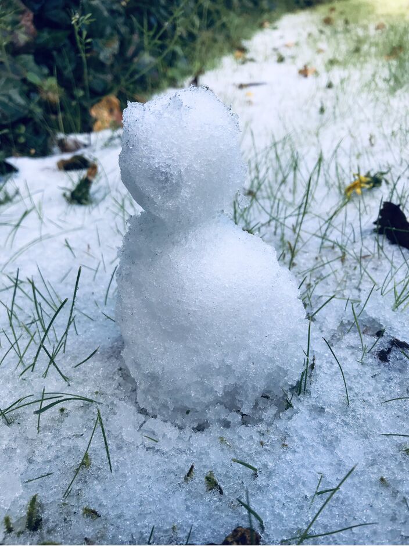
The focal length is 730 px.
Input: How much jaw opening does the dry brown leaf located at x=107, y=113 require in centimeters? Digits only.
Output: 3.9
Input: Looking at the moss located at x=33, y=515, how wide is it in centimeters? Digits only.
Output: 0.7
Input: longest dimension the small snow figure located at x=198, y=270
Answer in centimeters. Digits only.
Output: 16.3
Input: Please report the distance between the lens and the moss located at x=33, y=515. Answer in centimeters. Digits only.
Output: 34.5
